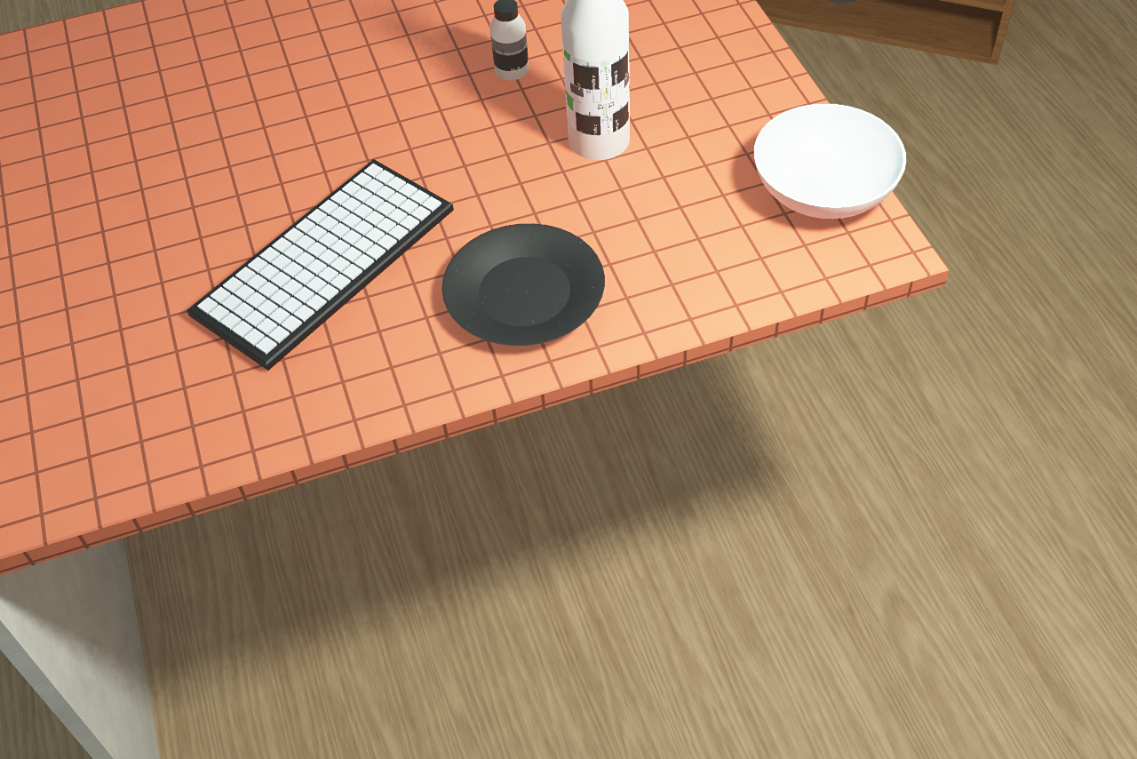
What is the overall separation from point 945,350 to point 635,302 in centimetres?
103.0

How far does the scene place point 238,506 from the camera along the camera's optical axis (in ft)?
7.233

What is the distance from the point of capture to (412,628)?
2053 millimetres

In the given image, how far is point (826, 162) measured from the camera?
1.600 m

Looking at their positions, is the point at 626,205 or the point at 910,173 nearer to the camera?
the point at 626,205

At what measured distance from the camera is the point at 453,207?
5.185 ft

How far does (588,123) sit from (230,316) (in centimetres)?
47.2

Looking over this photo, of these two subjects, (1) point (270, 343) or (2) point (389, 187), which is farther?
(2) point (389, 187)

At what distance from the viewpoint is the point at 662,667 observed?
1.995 meters

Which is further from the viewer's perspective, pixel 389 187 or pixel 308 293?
pixel 389 187

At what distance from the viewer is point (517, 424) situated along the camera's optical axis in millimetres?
2280

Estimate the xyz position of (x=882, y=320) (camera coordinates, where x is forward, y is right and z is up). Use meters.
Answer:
(2.382, 0.558, 0.105)

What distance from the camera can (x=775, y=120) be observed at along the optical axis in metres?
1.577

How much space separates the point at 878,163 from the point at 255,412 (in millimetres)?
769

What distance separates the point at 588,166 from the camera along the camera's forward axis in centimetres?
162.1

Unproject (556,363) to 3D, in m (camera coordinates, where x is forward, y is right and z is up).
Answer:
(1.438, -0.013, 0.017)

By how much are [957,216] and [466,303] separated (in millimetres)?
1363
